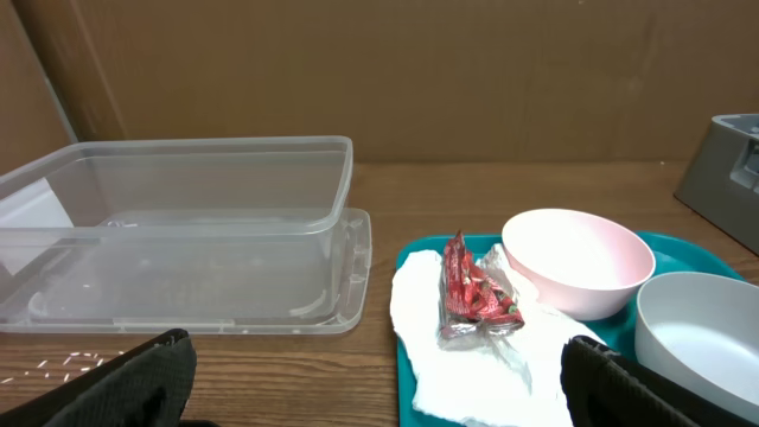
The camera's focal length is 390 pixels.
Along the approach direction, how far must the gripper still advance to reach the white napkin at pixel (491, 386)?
11 centimeters.
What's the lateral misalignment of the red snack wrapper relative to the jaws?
Right 8 centimeters.
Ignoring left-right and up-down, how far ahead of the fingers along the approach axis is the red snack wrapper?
17 centimeters.
